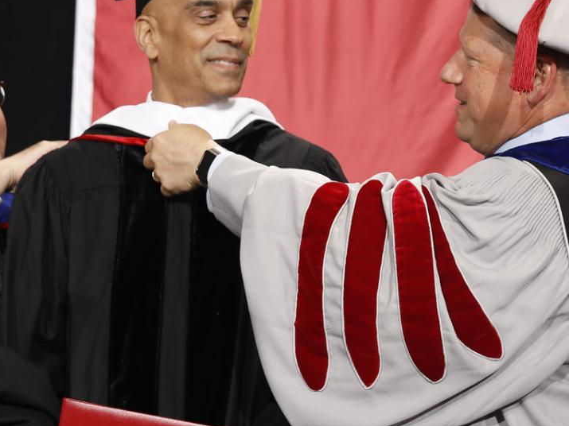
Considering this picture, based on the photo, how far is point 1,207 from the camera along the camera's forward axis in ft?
9.71

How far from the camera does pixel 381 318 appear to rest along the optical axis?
2.06 m

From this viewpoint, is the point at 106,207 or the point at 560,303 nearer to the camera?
the point at 560,303

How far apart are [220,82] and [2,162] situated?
55cm

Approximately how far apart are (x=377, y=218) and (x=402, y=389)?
26cm

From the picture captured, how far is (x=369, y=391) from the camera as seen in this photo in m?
2.06

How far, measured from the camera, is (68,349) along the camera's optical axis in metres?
2.41

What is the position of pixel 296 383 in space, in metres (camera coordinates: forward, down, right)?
(2.10, 0.26, 0.02)

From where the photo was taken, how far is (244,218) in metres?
2.20

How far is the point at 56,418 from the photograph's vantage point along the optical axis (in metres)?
2.35

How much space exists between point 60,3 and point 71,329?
300 cm

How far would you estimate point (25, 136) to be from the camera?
5115 millimetres

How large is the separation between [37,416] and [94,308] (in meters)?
0.21

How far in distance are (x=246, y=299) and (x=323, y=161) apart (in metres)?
0.40

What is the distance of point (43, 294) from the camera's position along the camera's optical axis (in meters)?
2.40

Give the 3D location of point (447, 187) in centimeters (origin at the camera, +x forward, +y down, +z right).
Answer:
(211, -4, 24)

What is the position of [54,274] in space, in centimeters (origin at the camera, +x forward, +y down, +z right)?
(242, 11, -40)

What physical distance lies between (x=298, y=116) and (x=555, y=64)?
2.94 meters

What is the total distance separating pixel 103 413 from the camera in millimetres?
2181
